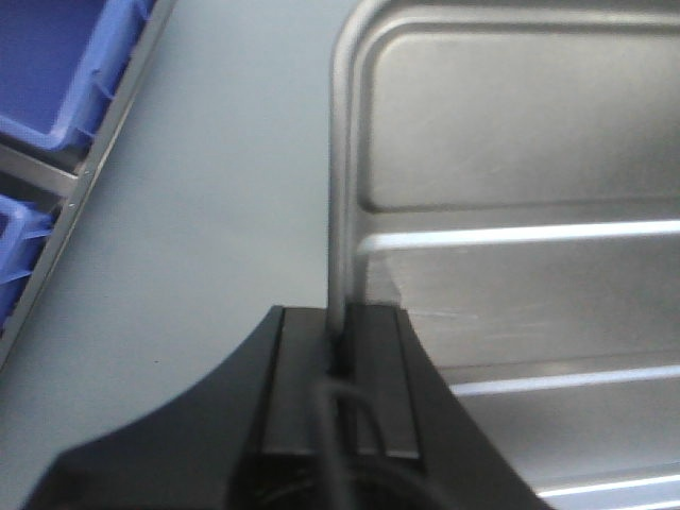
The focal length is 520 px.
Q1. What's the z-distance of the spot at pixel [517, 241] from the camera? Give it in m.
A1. 0.138 m

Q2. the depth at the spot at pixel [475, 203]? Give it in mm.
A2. 130 mm

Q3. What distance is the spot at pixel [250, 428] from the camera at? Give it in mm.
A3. 68 mm

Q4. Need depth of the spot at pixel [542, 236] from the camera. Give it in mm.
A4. 138 mm

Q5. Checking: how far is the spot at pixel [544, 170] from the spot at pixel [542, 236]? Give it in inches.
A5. 0.7 in

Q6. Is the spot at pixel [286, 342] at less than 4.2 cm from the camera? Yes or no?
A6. no

